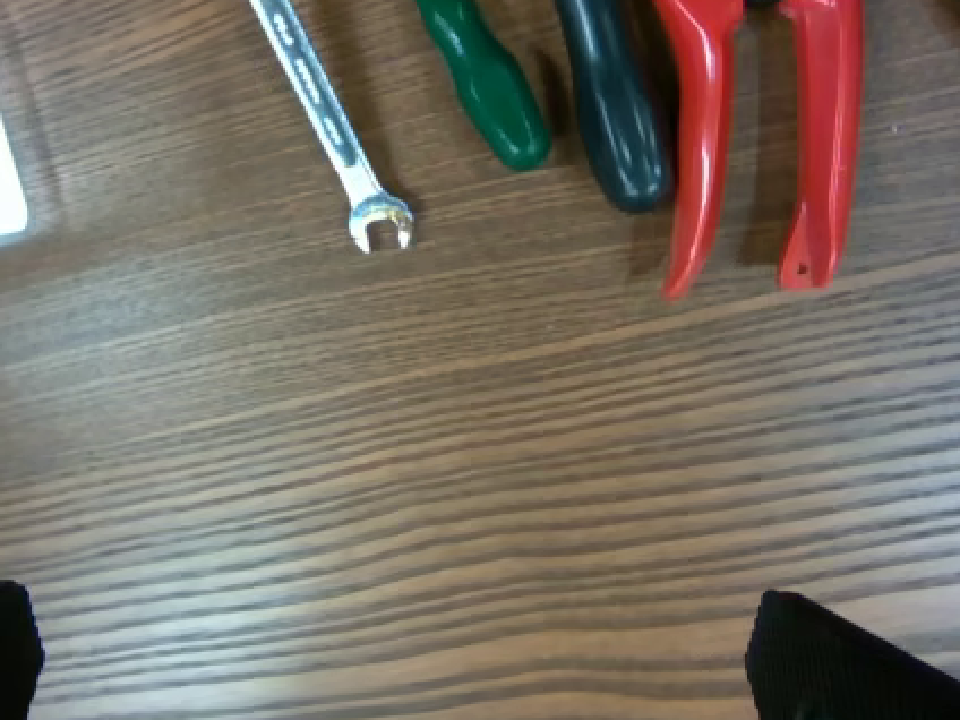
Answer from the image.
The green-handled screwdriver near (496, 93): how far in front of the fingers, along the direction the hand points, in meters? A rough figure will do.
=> 0.14 meters
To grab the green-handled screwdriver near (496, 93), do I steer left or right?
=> right
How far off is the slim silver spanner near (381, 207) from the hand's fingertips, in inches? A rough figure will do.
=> 6 inches
